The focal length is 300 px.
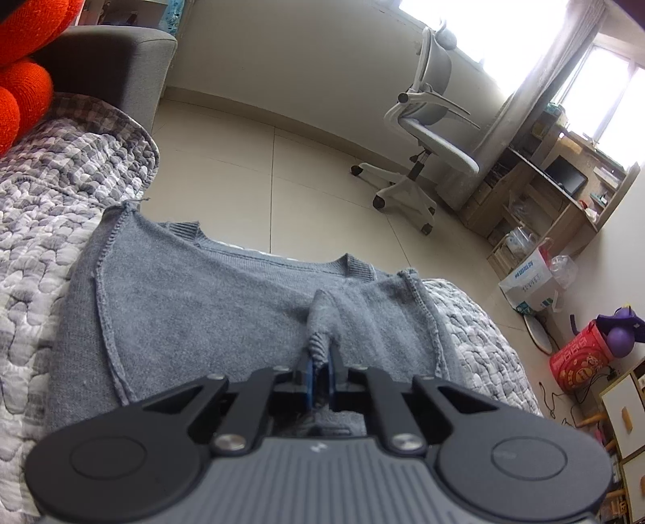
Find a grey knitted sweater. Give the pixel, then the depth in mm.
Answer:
[194, 306], 169 mm

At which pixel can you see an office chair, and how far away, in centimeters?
[427,133], 132.2 centimeters

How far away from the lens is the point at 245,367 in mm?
157

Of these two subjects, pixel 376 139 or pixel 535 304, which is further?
pixel 376 139

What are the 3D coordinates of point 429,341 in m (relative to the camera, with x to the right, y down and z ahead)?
(0.094, 0.048, 0.238)

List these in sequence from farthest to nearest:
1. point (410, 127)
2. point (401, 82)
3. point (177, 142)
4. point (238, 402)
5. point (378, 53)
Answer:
1. point (401, 82)
2. point (378, 53)
3. point (410, 127)
4. point (177, 142)
5. point (238, 402)

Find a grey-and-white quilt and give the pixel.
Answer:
(36, 226)

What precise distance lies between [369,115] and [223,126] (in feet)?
3.157

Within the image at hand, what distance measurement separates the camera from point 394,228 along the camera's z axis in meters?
1.425

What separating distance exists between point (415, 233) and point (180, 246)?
1461 mm

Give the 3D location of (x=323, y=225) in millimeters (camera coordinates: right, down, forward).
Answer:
(23, -228, 1162)

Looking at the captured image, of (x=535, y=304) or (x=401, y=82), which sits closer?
(x=535, y=304)

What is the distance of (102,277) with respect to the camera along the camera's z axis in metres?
0.140

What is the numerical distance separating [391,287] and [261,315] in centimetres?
13.4

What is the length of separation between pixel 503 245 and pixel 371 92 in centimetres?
132.6

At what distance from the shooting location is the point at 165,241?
19.4 cm

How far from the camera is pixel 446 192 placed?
2.063 meters

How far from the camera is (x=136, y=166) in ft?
1.169

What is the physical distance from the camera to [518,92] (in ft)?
4.708

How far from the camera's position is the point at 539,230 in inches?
66.02
